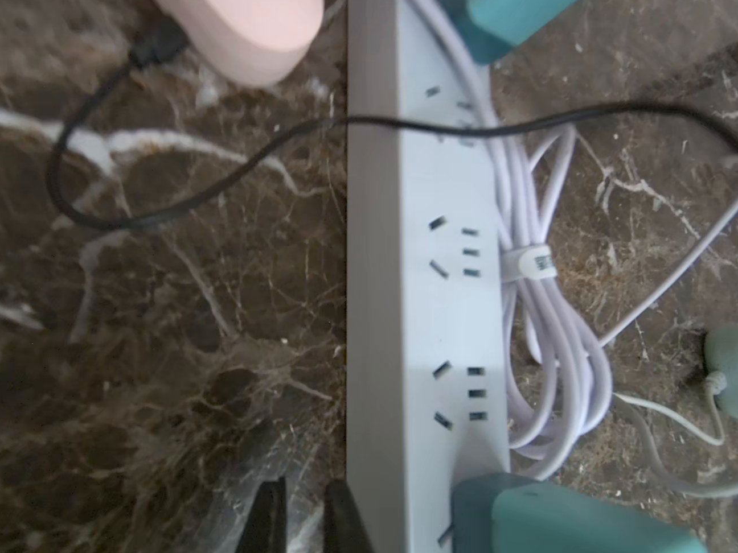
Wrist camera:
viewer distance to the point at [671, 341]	28.1cm
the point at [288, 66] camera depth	11.9cm
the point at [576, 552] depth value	8.5cm
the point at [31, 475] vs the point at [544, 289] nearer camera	the point at [31, 475]
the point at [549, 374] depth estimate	13.7cm
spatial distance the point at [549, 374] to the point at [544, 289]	2.7cm
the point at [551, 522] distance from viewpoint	9.1cm
